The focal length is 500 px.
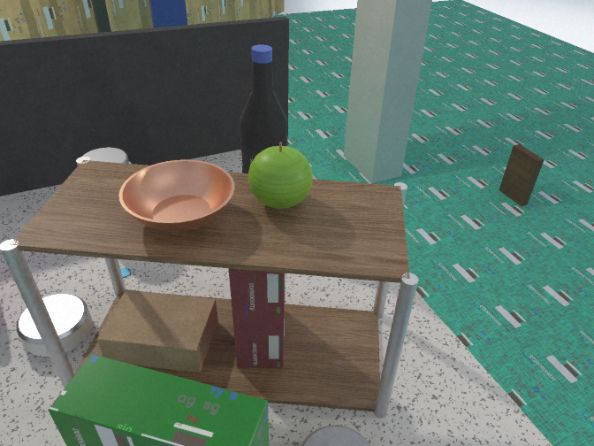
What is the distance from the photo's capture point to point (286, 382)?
0.62 m

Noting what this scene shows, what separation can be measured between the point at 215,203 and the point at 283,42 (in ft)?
1.87

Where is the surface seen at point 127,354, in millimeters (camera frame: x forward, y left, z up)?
(631, 210, -164)

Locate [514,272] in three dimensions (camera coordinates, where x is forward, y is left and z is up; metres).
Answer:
(2.133, -0.963, -0.217)

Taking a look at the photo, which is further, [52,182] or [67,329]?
[52,182]

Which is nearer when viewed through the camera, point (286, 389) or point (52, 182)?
point (286, 389)

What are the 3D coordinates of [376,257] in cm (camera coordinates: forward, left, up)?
(48.2, -7.9, -3.4)

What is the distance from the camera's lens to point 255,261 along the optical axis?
47.5 cm

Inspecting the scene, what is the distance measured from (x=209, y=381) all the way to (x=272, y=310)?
5.38 inches

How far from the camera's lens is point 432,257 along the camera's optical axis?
7.226 ft

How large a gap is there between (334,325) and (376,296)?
72 millimetres

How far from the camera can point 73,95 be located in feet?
2.91

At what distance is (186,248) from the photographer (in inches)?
19.24

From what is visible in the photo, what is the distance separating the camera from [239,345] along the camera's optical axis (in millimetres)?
614

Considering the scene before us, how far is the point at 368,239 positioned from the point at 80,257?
51.8cm

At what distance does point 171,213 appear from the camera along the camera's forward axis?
525mm

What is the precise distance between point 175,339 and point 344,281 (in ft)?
0.91

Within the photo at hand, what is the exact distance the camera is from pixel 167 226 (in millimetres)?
473

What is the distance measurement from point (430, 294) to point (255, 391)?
153.2cm

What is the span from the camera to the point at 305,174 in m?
0.51

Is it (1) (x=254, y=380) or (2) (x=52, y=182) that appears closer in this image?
(1) (x=254, y=380)
